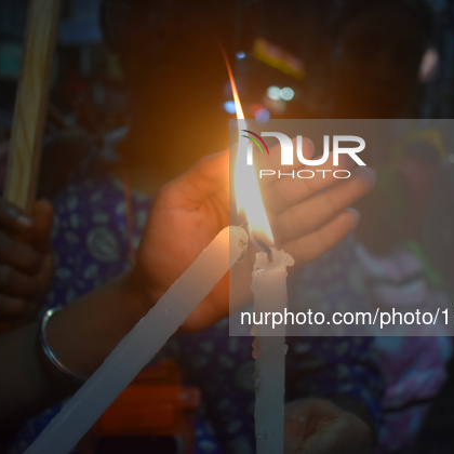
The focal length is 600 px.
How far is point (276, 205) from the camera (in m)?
0.41
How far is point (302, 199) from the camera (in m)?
0.40
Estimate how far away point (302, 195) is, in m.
0.39
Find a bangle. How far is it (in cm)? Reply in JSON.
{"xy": [51, 354], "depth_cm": 44.7}
